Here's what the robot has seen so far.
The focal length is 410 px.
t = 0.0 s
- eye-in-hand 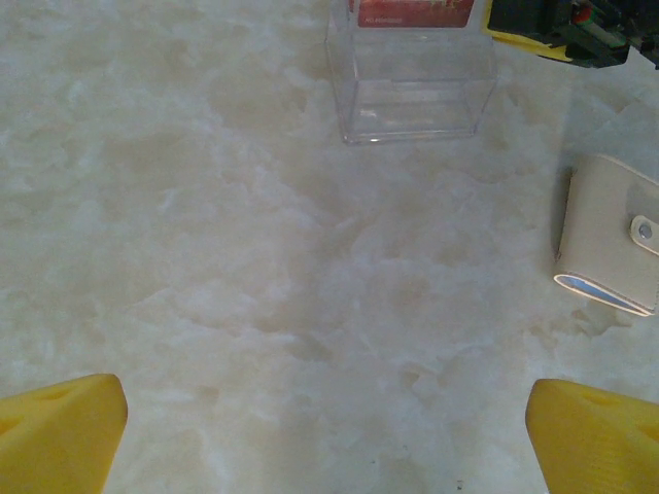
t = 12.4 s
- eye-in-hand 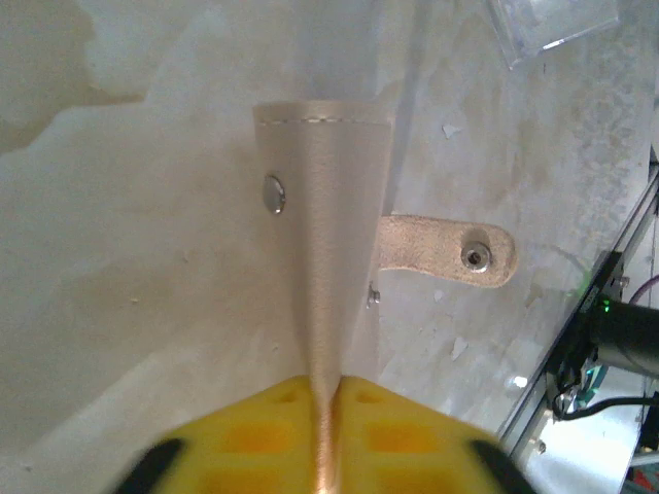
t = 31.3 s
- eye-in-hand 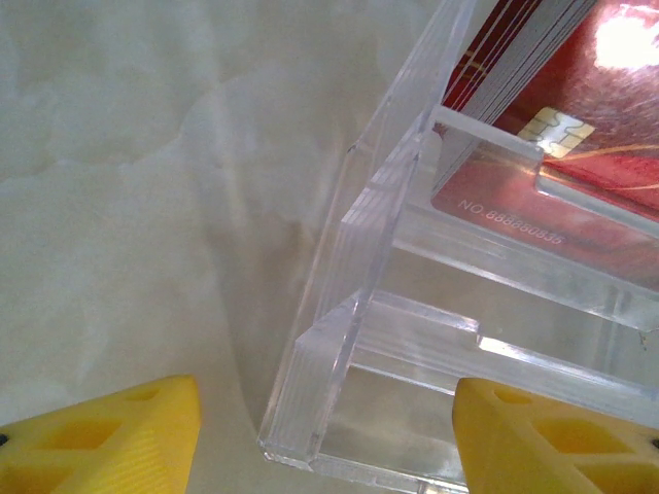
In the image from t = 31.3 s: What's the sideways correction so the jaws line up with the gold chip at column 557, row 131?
Right 0.042m.
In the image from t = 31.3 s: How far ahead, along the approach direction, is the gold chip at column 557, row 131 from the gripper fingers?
0.006m.
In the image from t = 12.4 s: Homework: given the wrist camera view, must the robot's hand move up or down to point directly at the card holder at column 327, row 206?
Up.
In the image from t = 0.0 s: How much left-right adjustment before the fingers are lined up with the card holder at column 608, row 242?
Right 0.196m.
